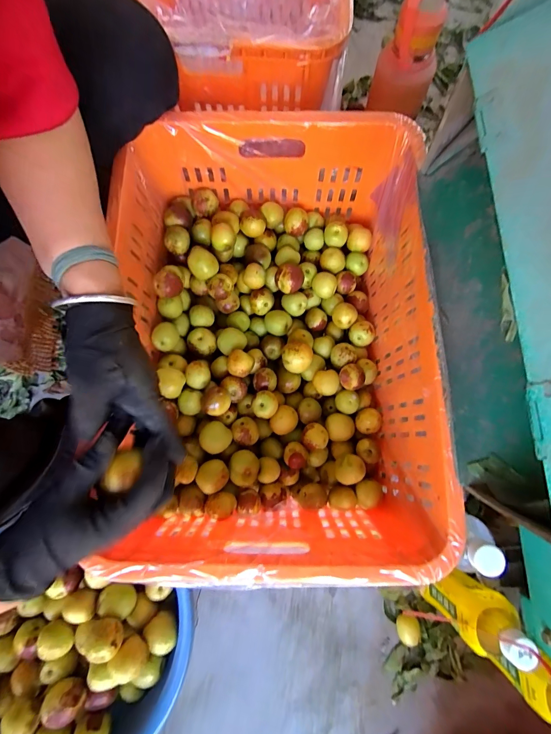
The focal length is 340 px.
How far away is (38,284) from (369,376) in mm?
501

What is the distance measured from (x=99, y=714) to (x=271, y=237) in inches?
26.89

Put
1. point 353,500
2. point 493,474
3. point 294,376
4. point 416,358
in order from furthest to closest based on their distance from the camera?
point 294,376
point 353,500
point 416,358
point 493,474

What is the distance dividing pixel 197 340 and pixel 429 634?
57.2 centimetres

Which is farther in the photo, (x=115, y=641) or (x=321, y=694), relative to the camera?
(x=321, y=694)

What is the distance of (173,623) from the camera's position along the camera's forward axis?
1.480ft

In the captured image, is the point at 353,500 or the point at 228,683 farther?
the point at 228,683

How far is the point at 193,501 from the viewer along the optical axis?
447mm

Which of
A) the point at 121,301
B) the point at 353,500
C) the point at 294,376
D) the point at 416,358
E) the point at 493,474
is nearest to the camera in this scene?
the point at 493,474

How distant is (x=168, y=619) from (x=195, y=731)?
0.751 feet

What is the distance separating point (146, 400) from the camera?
0.911ft

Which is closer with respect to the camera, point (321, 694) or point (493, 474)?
point (493, 474)

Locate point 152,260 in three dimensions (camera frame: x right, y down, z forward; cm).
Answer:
(-17.2, -15.0, 48.3)

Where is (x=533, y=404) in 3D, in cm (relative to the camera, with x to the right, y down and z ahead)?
(13.6, 2.0, 18.2)

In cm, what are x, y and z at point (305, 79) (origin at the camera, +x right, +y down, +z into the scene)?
(4.2, -40.9, 48.9)

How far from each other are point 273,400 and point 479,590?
0.352 meters

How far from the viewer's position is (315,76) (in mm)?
493

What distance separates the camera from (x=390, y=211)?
0.486 m

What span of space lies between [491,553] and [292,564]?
0.217 m

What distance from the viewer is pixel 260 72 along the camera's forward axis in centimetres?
48.2

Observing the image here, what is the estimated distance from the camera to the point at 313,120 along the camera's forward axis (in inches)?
16.69

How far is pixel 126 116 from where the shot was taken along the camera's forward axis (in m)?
0.367

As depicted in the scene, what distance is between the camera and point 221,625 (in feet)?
1.853
